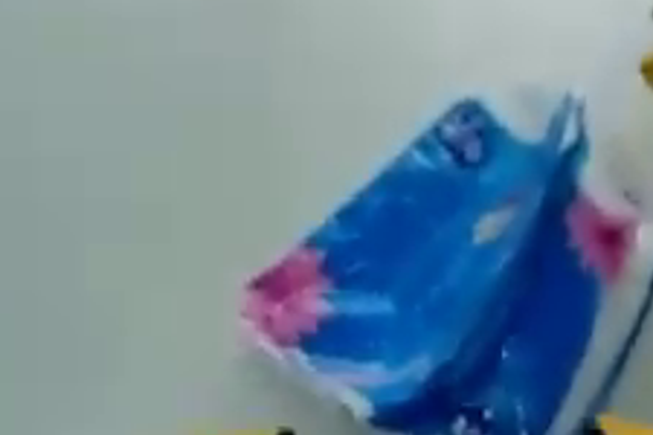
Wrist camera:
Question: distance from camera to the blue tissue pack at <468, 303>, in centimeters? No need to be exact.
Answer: roughly 18 cm

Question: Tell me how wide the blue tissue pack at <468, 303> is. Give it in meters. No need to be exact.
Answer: roughly 0.11 m

